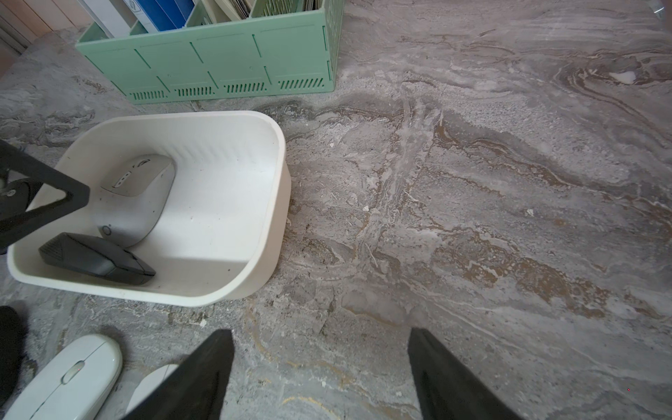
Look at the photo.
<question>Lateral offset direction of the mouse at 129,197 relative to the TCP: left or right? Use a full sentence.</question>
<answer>Compared with the jaws, the mouse at 129,197 is off to the left.</answer>
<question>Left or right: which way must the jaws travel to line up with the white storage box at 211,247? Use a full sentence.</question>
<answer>With the gripper as reference, the white storage box at 211,247 sits to the left.</answer>
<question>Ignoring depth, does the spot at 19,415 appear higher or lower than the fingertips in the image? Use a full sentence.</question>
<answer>In the image, the spot at 19,415 appears lower than the fingertips.</answer>
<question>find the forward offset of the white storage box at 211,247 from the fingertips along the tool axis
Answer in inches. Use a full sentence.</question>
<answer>The axial distance from the jaws to the white storage box at 211,247 is 5.5 inches.</answer>
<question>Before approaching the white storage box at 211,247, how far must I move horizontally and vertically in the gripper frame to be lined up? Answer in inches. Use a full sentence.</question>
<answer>In the gripper's frame, pointing the fingers straight at the white storage box at 211,247 calls for a shift of 4.7 inches to the left and 2.3 inches down.</answer>
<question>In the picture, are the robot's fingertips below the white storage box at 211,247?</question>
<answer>Yep.</answer>
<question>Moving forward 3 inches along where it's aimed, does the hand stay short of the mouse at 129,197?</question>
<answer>yep</answer>
